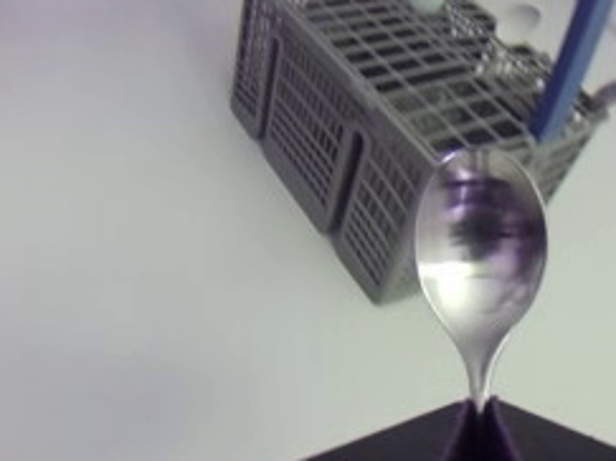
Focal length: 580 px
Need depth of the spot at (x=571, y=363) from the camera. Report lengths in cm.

Around 32.9 centimeters.

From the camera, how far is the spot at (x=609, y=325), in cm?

The camera is 35.4 centimeters from the spot at (x=609, y=325).

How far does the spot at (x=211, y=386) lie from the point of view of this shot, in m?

The spot at (x=211, y=386) sits about 0.296 meters away.

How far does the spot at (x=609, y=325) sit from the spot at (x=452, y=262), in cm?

I get 30.7 centimeters.

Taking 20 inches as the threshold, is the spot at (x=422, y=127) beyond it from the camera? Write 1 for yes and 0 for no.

0

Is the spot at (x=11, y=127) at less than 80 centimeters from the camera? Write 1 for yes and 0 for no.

1

